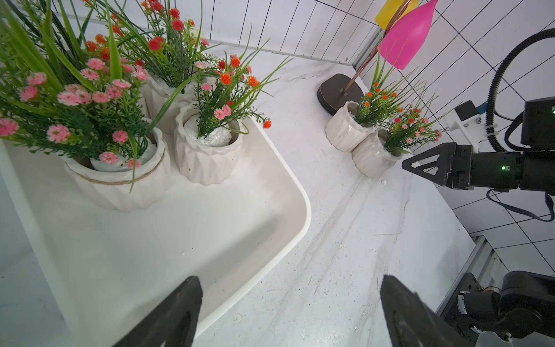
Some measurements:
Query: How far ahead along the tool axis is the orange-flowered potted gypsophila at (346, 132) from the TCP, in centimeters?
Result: Estimated 37.7 cm.
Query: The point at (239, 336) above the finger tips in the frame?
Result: No.
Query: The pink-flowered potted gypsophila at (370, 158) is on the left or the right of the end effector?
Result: Easy: right.
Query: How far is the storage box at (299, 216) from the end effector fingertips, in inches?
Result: I'd put it at 7.3 in.
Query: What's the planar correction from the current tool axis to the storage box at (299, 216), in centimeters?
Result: Go 1.8 cm right and 8.9 cm down.
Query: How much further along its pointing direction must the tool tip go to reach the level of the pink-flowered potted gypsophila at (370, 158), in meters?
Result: Estimated 0.357 m.
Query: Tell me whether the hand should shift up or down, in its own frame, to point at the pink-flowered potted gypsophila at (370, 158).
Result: Shift down.
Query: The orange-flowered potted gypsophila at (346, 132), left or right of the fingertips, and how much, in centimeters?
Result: 13.5 cm right.
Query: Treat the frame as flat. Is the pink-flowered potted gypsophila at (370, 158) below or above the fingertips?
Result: The pink-flowered potted gypsophila at (370, 158) appears above the fingertips in the frame.
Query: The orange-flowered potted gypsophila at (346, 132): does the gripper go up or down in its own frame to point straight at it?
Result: Move the gripper down.
